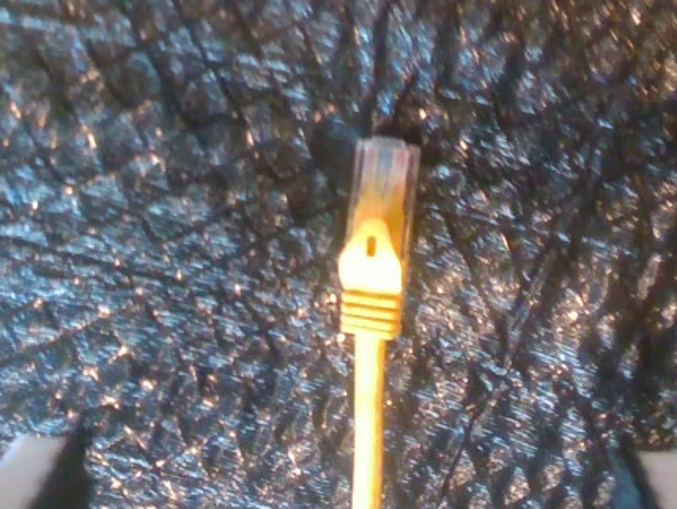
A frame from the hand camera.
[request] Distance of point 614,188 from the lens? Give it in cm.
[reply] It's about 18.9 cm away.
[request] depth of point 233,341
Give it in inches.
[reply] Depth: 7.9 in.
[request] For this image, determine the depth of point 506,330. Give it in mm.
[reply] Its depth is about 201 mm.
